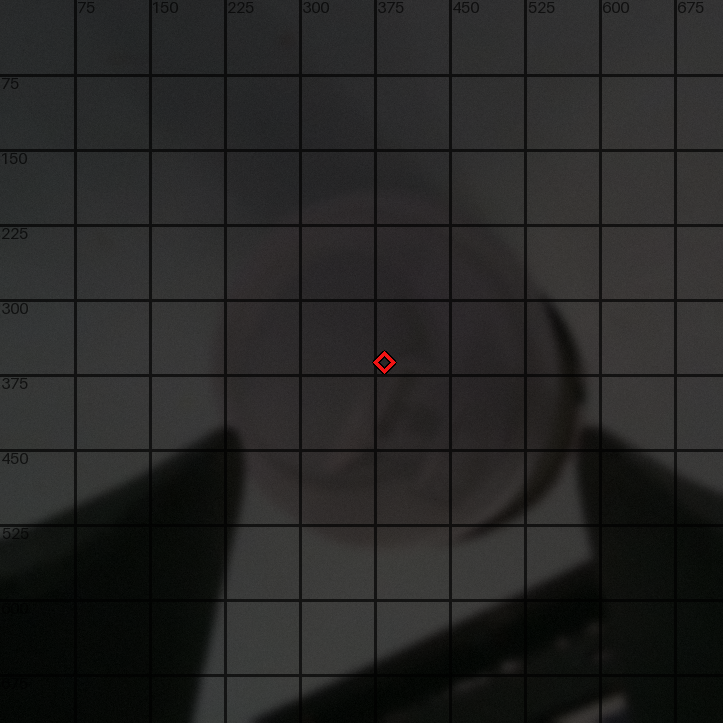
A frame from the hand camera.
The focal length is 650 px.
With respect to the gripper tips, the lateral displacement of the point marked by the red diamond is 0.6cm to the left.
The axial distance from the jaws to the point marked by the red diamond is 1.5cm.
